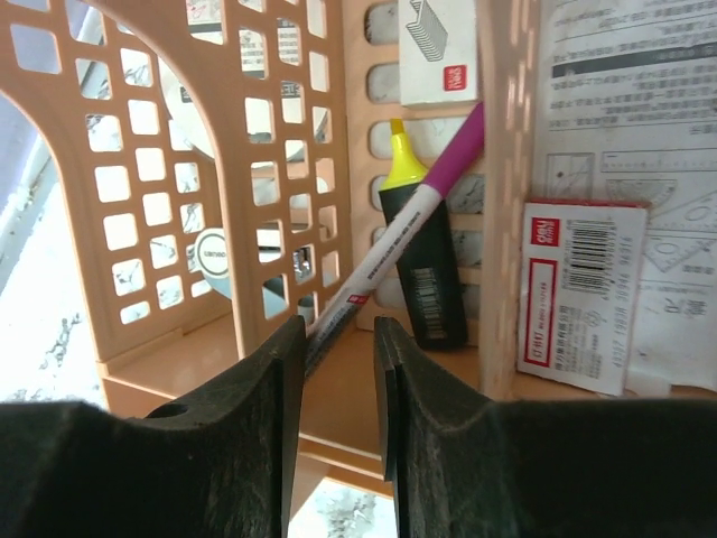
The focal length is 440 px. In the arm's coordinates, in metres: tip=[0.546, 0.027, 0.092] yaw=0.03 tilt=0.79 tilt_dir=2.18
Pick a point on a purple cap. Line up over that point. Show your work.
Purple cap: pixel (466, 145)
Going straight down, the gripper lands at: (343, 323)
Gap right in the picture ≈ 0.027 m
Gap up in the picture ≈ 0.059 m
Picture right, in the arm's axes = (cos(yaw), sin(yaw)) = (cos(0.03), sin(0.03)) = (1.000, 0.030)
Picture up, in the arm's axes = (-sin(yaw), cos(yaw)) = (-0.030, 1.000)
Move = gap right * picture right + gap up * picture up = 0.027 * (1.000, 0.030) + 0.059 * (-0.030, 1.000) = (0.025, 0.060) m
Goal = tip + move = (0.546, 0.027) + (0.025, 0.060) = (0.571, 0.087) m
Distance to move = sqrt(0.025^2 + 0.060^2) = 0.065 m
Lined up before the move (within 0.02 m)? 0.065 >= 0.02, so no
